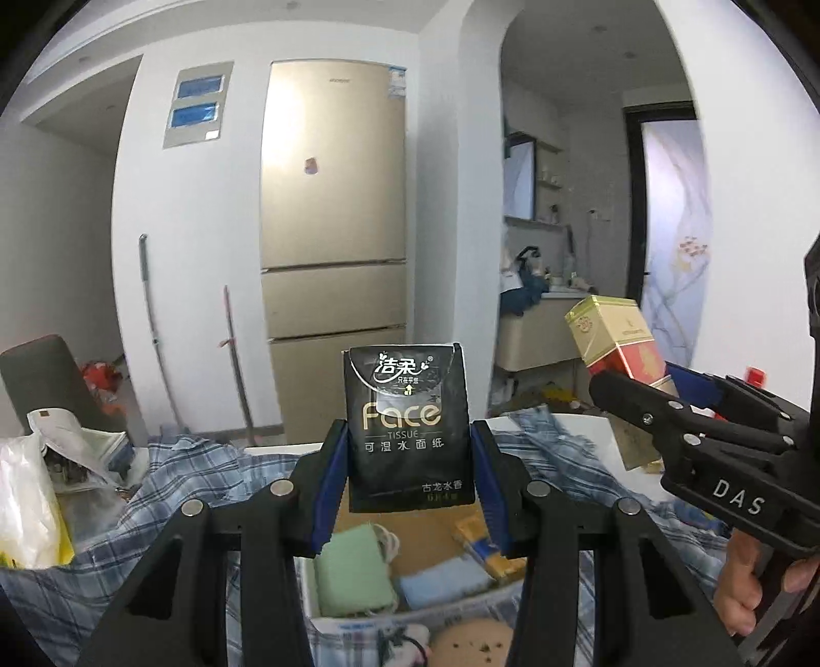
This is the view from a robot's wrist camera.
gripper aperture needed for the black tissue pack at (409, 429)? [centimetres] About 4.7 cm.
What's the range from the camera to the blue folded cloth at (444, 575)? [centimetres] I'd estimate 23.0 cm.
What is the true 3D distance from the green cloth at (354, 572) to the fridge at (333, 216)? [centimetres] Just about 103.3 cm.
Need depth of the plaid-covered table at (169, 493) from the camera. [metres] That's 0.280 m.
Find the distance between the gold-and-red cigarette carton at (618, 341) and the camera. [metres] I'd say 0.127 m.
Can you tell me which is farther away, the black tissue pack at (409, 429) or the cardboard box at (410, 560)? The cardboard box sits farther back.
